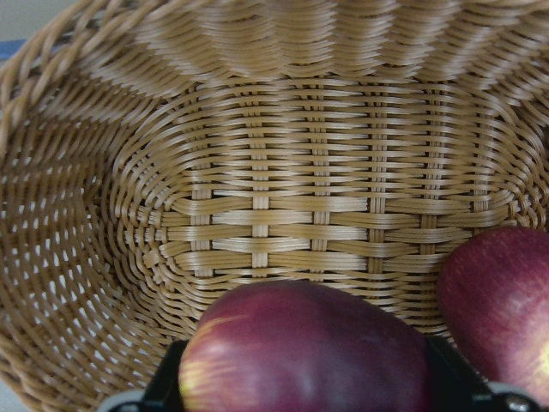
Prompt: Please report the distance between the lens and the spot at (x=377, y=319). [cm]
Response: 13.8 cm

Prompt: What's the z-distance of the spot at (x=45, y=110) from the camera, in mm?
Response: 166 mm

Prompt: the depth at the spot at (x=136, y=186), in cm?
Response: 22.2 cm

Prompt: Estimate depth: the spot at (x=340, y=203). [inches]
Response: 8.8 in

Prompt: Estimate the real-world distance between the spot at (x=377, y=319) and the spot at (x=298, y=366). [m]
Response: 0.037 m

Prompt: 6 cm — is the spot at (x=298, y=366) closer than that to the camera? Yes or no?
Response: no

